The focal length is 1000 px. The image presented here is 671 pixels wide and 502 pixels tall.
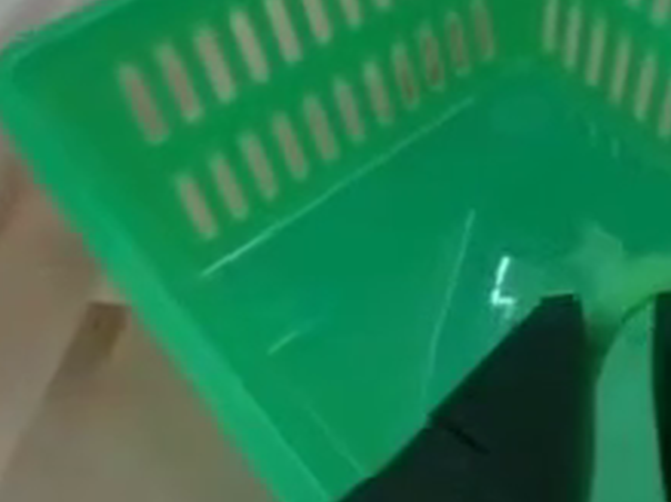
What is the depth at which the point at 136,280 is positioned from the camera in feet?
0.43

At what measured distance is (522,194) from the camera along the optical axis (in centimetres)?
19.5

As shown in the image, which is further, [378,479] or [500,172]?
[500,172]

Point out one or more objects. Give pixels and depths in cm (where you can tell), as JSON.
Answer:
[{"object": "green basket", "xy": [310, 120], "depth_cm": 19.2}, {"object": "green band", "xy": [614, 261]}]

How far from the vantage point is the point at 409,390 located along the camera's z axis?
0.18 meters

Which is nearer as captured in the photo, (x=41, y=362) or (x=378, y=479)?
(x=378, y=479)

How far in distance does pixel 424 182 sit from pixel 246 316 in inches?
1.71

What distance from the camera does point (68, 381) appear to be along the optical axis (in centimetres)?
19.3

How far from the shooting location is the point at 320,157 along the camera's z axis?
7.78 inches

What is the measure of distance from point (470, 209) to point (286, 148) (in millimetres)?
37

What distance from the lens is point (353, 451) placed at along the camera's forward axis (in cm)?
17.2

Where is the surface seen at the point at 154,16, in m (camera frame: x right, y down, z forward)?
(-0.028, -0.038, 0.165)

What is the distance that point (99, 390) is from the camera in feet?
0.63

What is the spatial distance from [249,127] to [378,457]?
6.3cm

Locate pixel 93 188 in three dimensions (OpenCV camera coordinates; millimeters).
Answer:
(-31, -9, 142)

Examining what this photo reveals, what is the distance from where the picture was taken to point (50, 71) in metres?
0.16
